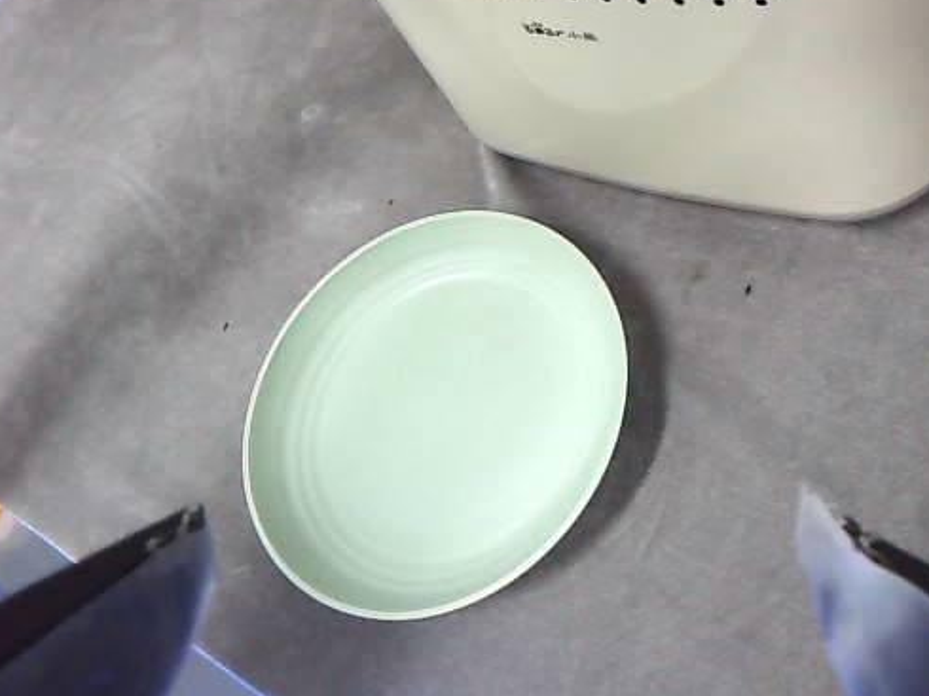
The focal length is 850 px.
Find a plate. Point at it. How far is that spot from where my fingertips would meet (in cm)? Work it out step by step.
Where the fingertips would meet: pixel (513, 528), depth ≈ 13.4 cm
Plate: pixel (437, 408), depth ≈ 41.1 cm
Ahead = object depth - fingertip depth = 41.1 - 13.4 = 27.7 cm
Right of the fingertips ≈ -3.7 cm
Down from the fingertips ≈ -0.4 cm
Distance = sqrt(ahead^2 + right^2 + down^2) = sqrt(27.7^2 + (-3.7)^2 + (-0.4)^2) = 27.9 cm
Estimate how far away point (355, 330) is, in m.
0.445
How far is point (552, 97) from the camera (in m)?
0.361
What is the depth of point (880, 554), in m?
0.113
